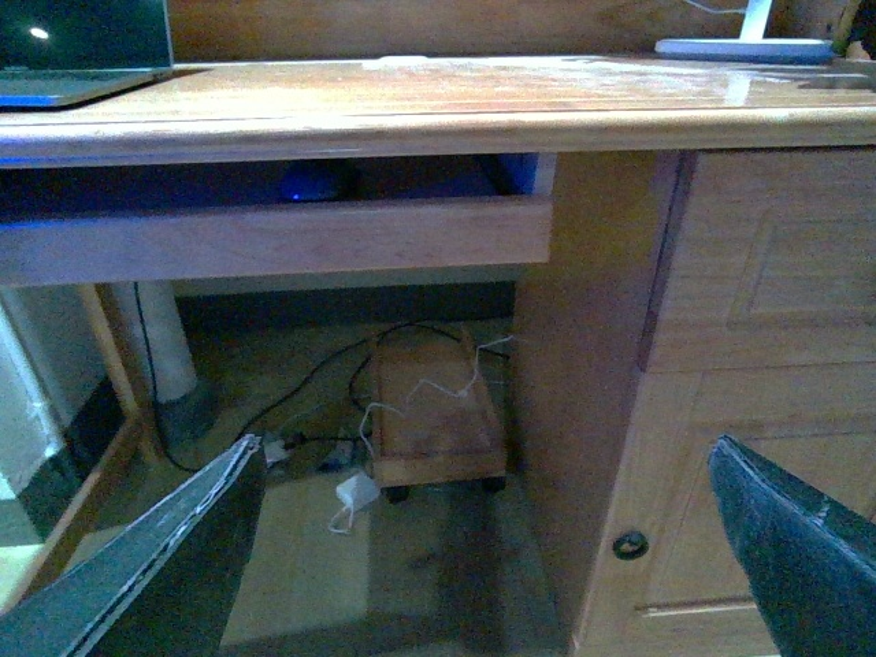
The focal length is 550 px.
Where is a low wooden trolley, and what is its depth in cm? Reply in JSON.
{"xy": [431, 426], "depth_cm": 107.0}
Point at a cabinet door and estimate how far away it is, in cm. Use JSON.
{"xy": [739, 412], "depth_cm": 51.5}
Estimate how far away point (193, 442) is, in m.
1.172
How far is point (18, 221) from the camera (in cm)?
35.0
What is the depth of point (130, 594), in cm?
6.4
